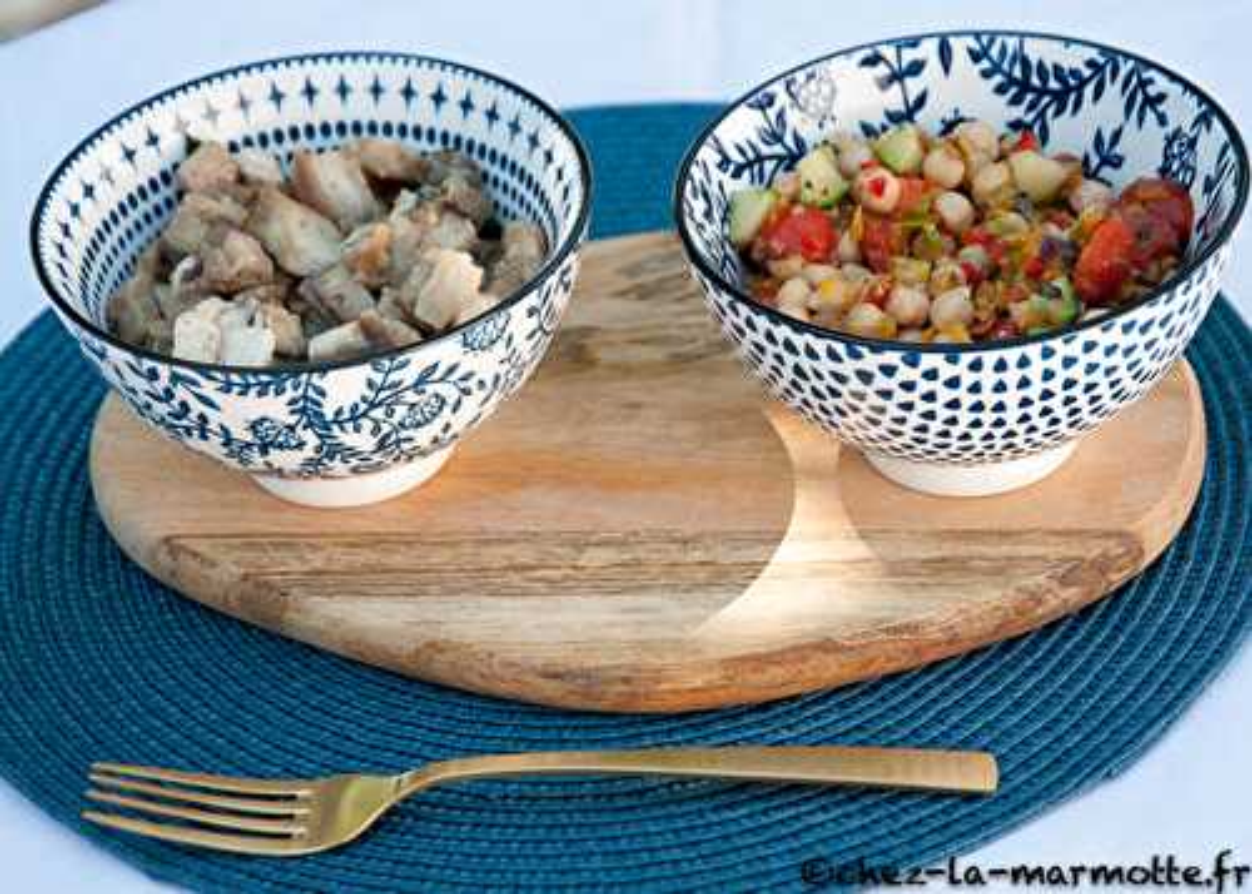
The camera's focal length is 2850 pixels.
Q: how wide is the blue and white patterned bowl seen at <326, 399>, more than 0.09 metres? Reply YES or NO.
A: YES.
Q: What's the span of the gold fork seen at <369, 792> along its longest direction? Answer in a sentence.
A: The length of the gold fork seen at <369, 792> is about 0.218 metres.
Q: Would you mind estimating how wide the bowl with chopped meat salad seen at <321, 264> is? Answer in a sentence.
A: Width-wise, the bowl with chopped meat salad seen at <321, 264> comes in at 0.147 metres.
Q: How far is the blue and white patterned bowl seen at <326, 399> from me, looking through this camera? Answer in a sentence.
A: The camera sees the blue and white patterned bowl seen at <326, 399> at a depth of 0.714 metres.
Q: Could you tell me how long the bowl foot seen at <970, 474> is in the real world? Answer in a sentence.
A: The span of the bowl foot seen at <970, 474> along its longest direction is 0.053 metres.
